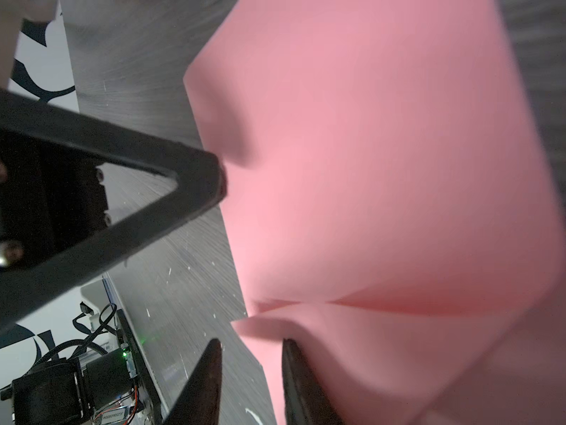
depth reading for the point at column 92, row 242 (cm) = 7.1
greater camera distance (the point at column 5, row 174, the point at column 137, row 63) = point at column 137, row 63
the point at column 137, row 63 ↔ the point at column 169, row 145 distance (cm) = 12.6
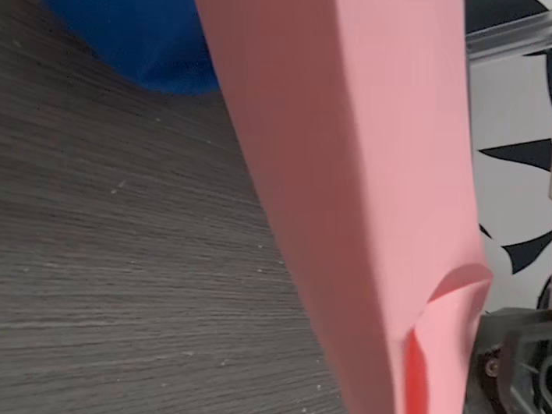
depth reading for the point at column 194, row 287 (cm) = 29.9
greater camera distance (the point at column 147, row 23, the point at column 455, row 42) = point at column 147, row 23
the point at column 74, row 154 ↔ the point at column 194, row 287 distance (cm) = 8.3
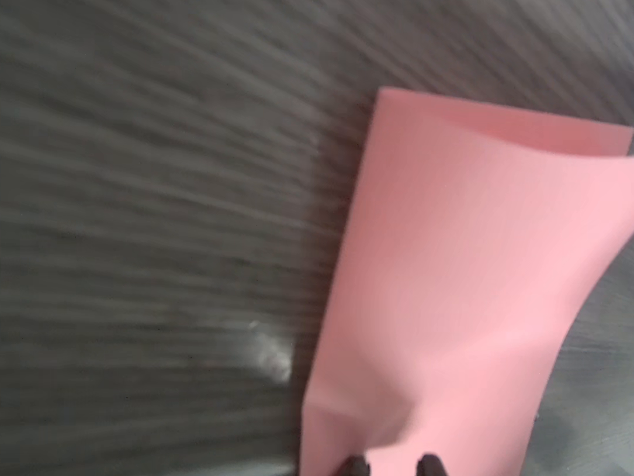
depth reading for the point at column 303, row 310 (cm) = 7.2
the point at column 435, row 65 ↔ the point at column 364, row 275 distance (cm) = 3.7
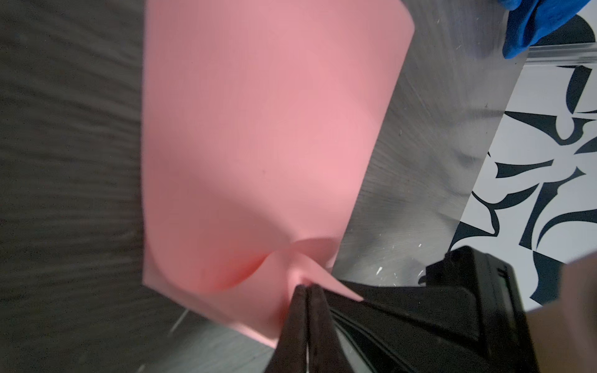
depth reading for the point at column 324, row 345 (cm) = 6.1
the point at column 293, row 47 ↔ the point at column 291, row 263 distance (cm) = 8.3
